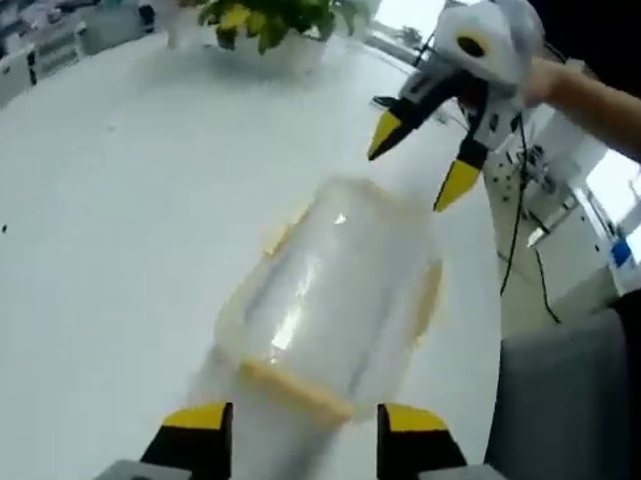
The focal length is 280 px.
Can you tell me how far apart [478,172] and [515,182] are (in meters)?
3.98

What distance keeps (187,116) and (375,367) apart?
410 millimetres

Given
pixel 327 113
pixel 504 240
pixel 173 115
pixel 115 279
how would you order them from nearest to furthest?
1. pixel 115 279
2. pixel 173 115
3. pixel 327 113
4. pixel 504 240

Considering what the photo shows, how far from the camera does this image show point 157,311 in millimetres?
184

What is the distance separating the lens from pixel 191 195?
265mm

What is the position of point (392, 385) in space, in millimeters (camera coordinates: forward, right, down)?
(209, 64, 123)

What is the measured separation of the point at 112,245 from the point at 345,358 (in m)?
0.23

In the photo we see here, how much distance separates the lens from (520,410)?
217mm

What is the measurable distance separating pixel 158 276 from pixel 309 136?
0.30 m

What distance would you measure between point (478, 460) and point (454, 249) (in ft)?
0.89

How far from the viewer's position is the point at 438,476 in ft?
0.15

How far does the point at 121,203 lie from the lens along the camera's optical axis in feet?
0.76

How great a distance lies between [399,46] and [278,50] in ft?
9.88

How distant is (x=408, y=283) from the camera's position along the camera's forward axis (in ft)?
0.94

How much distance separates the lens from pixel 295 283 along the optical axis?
0.24 m

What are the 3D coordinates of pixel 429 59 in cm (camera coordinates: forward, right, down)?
(20.5, 10.2, -17.1)

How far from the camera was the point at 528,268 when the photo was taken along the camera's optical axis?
7.044 ft

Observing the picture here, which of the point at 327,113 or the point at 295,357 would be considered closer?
the point at 295,357

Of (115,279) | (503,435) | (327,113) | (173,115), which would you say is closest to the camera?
(115,279)

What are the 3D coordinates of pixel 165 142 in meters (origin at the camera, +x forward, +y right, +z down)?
(0.307, -0.198, -0.133)

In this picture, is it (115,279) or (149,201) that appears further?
(149,201)

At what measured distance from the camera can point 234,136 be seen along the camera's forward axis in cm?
35.1

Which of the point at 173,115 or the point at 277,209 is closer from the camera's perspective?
the point at 277,209
